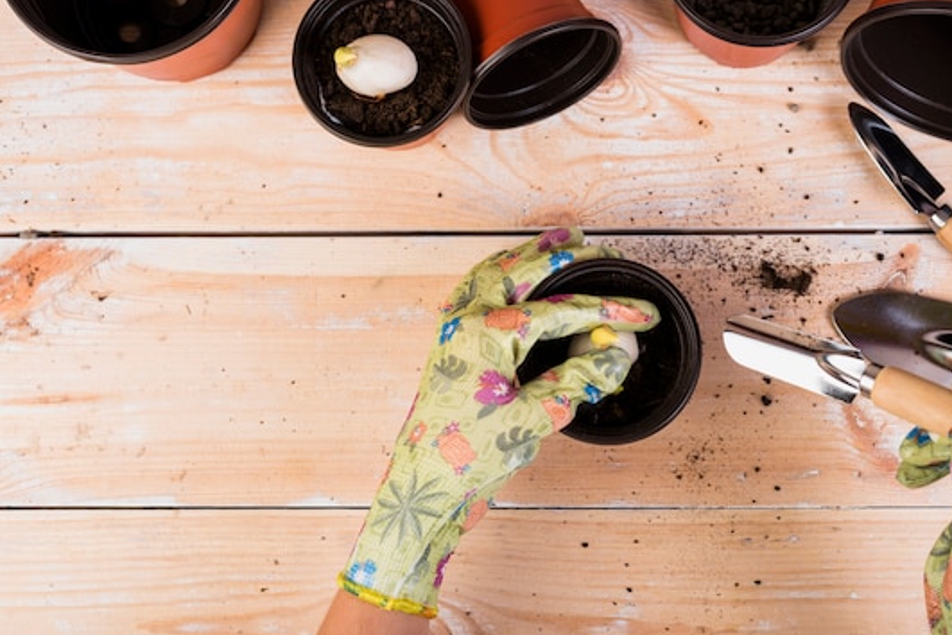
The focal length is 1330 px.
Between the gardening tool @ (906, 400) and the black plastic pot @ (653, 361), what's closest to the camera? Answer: The gardening tool.
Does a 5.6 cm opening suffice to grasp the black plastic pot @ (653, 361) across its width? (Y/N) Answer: N.
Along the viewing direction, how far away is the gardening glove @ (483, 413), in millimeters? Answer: 665 mm.
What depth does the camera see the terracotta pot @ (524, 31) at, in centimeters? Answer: 68.7 cm.
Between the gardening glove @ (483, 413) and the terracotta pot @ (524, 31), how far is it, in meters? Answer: 0.197 m.
